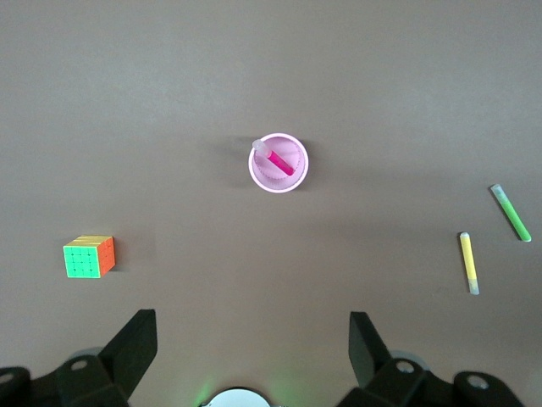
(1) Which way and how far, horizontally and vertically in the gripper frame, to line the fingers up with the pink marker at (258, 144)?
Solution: It's 11 mm to the left and 125 mm up in the gripper's frame.
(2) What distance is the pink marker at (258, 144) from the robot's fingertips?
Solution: That's about 348 mm.
